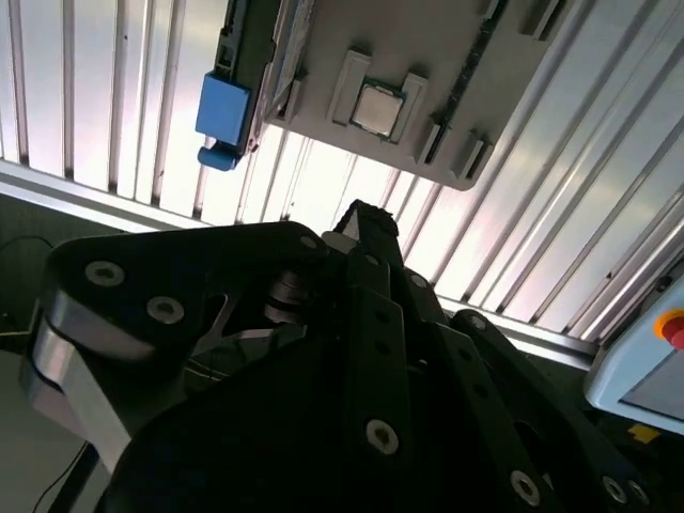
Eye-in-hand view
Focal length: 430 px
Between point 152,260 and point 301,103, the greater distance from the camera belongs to point 301,103.
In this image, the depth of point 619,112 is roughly 33.4 cm.
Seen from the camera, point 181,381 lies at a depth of 7.3 cm.
